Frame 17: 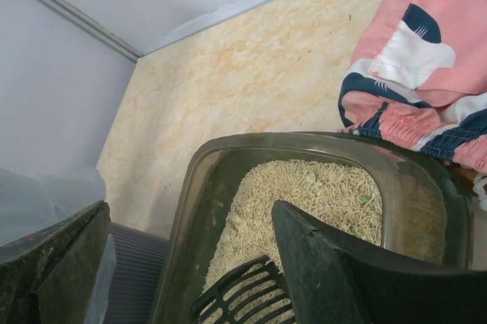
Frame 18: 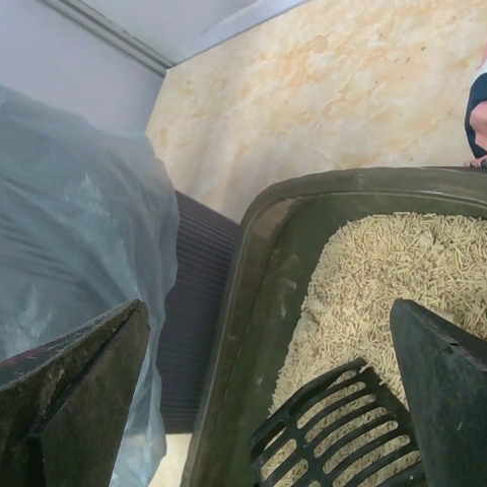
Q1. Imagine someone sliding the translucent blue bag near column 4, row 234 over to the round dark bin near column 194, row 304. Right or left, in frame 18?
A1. right

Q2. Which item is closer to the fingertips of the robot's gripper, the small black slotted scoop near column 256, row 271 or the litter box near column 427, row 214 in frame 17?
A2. the litter box

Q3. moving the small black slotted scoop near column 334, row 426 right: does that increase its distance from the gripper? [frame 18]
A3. yes

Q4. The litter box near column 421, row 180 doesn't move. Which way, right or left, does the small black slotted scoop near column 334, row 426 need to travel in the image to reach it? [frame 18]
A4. right

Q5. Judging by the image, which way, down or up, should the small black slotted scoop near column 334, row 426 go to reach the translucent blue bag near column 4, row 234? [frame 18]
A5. up

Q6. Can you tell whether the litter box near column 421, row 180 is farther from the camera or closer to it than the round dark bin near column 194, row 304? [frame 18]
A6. closer

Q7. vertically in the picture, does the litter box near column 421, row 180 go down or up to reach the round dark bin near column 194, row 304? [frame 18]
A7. down

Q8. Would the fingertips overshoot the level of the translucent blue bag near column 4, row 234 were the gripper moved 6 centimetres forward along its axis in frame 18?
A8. no

